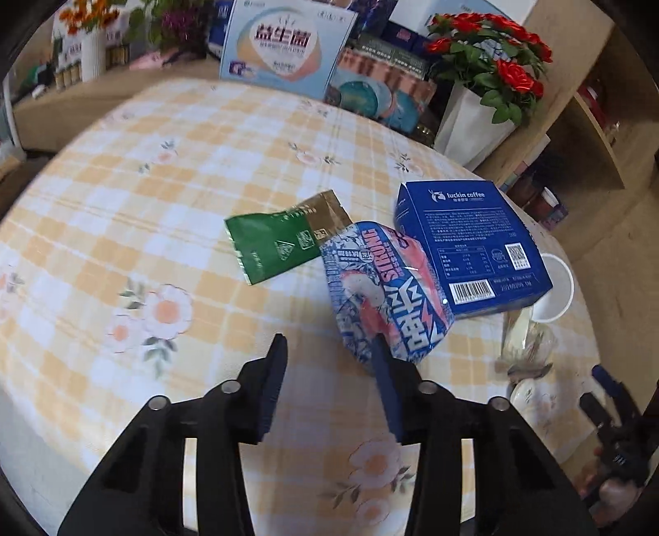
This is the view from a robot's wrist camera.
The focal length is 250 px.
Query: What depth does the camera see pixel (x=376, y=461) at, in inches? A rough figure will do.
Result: 5
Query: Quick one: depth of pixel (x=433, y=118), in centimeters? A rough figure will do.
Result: 57
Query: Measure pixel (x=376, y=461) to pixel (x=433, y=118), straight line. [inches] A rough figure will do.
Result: 30
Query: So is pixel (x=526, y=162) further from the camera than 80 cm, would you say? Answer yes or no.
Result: No.
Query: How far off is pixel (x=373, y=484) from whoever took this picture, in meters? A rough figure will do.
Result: 0.13
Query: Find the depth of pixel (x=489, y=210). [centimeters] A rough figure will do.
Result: 22
